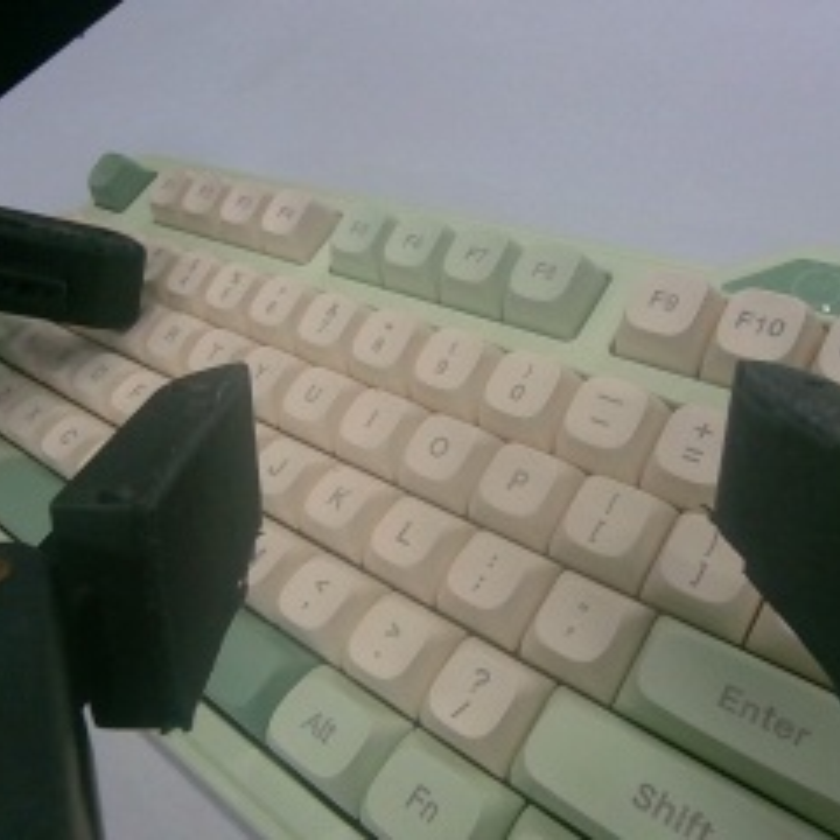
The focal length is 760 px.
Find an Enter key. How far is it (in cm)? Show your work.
Location: (838, 761)
Opposite edges: (752, 781), (799, 679)
Size in the image = √((799 − 752)² + (781 − 679)²) = 112 px
Actual size ≈ 1.6 cm
Distance from the camera = focal length × actual size ÷ size in the image = 760 × 1.6 ÷ 112 = 10.9 cm
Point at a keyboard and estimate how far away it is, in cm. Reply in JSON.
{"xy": [512, 666], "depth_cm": 12.8}
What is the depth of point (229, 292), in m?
0.206
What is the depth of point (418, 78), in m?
0.315
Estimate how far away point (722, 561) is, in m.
0.125
